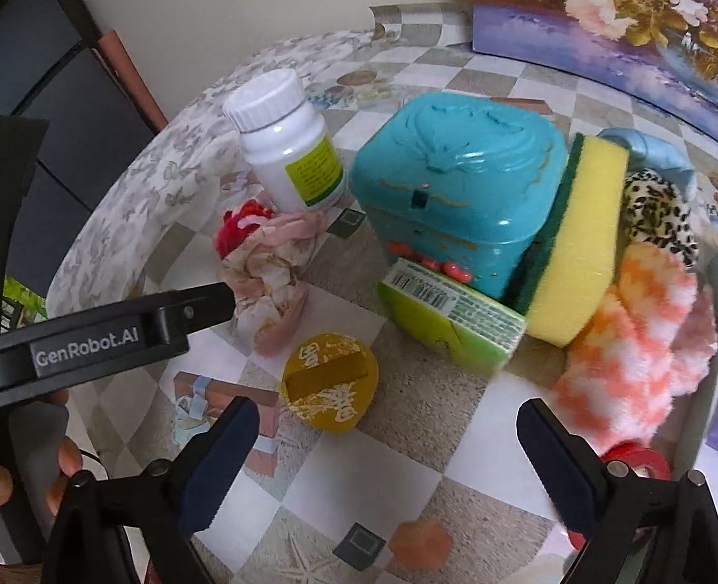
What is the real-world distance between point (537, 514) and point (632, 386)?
0.080 meters

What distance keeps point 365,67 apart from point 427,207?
13.91 inches

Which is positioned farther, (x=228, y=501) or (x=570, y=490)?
(x=228, y=501)

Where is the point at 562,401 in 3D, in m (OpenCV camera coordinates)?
(0.082, 0.044, 0.107)

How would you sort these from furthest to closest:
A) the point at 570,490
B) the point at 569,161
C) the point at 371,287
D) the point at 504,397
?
1. the point at 371,287
2. the point at 504,397
3. the point at 569,161
4. the point at 570,490

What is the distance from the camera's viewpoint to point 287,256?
193 mm

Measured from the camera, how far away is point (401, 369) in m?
0.166

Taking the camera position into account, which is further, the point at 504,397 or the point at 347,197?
the point at 347,197

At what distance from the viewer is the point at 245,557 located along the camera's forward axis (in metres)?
0.135

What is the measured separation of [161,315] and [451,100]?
0.144 meters

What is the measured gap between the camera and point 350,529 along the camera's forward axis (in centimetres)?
13.2

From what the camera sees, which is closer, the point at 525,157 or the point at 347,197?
the point at 525,157

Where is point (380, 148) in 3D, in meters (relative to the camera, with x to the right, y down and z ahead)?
(0.008, -0.058, 0.123)

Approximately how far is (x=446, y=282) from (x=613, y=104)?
1.024 ft

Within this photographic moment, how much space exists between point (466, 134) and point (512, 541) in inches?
7.29

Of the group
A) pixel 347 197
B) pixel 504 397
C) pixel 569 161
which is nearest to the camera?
pixel 569 161

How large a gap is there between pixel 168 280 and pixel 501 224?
0.265m

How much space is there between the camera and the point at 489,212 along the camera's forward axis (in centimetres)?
9.8

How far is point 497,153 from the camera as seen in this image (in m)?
0.105

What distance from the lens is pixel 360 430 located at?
0.512 ft

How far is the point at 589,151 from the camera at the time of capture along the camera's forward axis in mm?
112

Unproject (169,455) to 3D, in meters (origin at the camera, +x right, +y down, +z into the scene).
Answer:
(-0.135, 0.111, 0.177)

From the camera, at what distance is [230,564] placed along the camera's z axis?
0.437 feet
